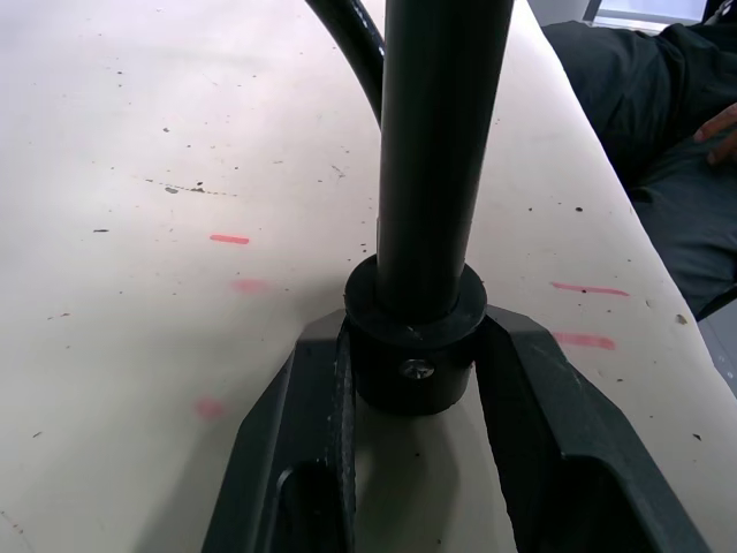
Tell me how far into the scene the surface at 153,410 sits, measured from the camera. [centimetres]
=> Close to 9.1 cm.
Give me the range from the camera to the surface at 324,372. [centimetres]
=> Somewhere near 6.9 cm.
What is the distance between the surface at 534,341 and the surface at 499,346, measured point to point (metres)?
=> They're about 0.007 m apart.
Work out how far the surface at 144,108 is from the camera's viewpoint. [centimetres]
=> Around 17.0 cm.
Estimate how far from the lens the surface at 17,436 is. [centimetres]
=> Roughly 8.6 cm from the viewpoint.
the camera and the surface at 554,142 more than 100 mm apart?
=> yes
